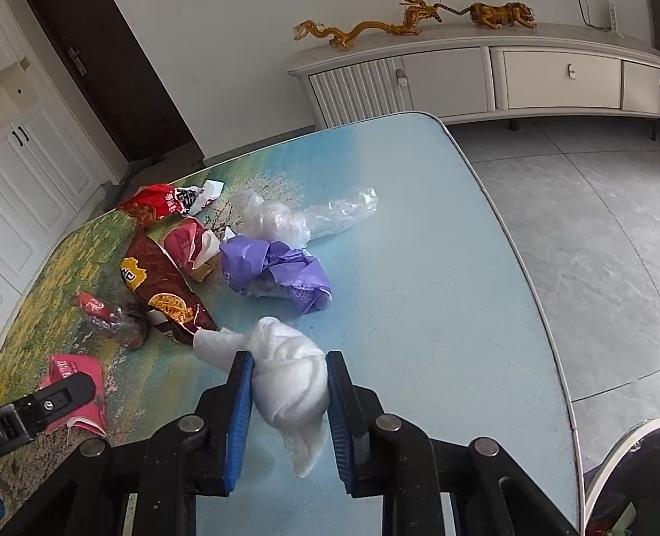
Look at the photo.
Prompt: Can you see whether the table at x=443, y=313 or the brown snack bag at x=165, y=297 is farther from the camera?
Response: The brown snack bag lies farther out.

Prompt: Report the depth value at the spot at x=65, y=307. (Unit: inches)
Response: 10.6 in or so.

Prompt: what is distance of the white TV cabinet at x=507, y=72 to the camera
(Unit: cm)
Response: That's 80.7 cm.

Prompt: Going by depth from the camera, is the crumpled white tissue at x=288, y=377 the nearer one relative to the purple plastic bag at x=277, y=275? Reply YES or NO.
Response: YES

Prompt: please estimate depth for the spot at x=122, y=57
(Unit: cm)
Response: Roughly 146.4 cm.

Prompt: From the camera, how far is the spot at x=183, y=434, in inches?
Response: 2.7 in from the camera.

